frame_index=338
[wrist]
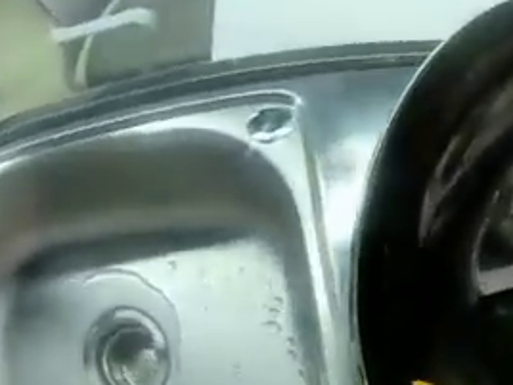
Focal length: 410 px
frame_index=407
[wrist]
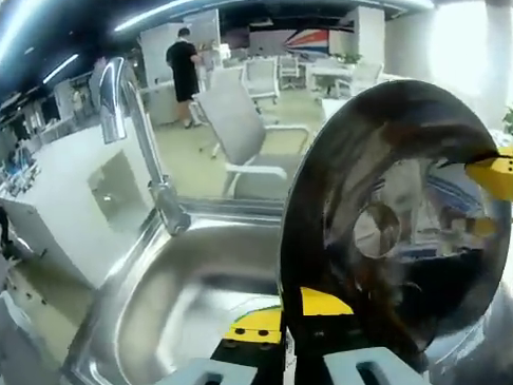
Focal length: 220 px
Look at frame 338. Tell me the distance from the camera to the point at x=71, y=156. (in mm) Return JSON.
{"estimate_mm": 356}

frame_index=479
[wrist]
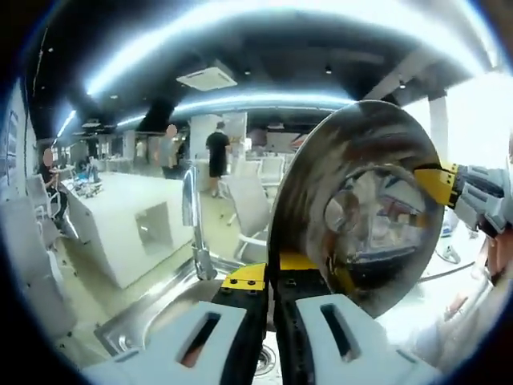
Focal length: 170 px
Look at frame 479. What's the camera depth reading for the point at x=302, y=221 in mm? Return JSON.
{"estimate_mm": 124}

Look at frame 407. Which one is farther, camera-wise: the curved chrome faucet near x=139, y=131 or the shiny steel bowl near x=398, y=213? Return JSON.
{"estimate": "curved chrome faucet"}

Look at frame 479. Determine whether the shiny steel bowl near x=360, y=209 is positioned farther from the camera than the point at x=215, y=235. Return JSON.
{"estimate": false}

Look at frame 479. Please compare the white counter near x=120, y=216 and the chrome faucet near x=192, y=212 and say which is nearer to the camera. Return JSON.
{"estimate": "chrome faucet"}

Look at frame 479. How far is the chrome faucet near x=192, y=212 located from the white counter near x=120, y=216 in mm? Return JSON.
{"estimate_mm": 1227}

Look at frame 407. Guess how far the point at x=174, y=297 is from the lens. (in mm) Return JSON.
{"estimate_mm": 382}

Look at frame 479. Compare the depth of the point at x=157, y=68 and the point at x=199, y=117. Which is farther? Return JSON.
{"estimate": "point at x=199, y=117"}

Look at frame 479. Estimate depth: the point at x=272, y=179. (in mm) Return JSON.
{"estimate_mm": 3028}

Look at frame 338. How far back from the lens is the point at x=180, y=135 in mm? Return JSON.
{"estimate_mm": 338}

